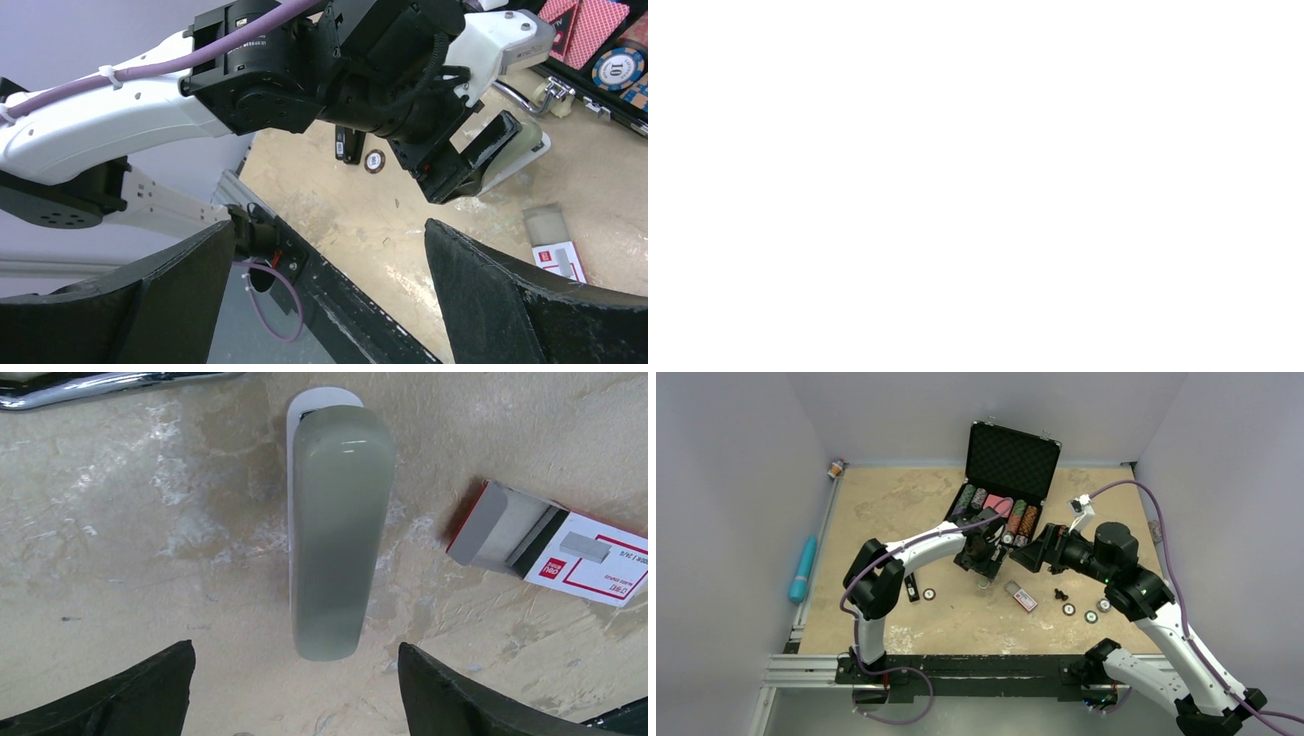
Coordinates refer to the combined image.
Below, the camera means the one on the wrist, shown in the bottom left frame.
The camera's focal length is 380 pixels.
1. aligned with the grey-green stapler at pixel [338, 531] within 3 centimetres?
no
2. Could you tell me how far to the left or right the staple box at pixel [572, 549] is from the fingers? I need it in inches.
5.0 right
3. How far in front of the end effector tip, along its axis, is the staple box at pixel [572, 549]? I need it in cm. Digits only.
4.9
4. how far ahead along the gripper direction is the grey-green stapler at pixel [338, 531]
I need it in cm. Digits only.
1.0
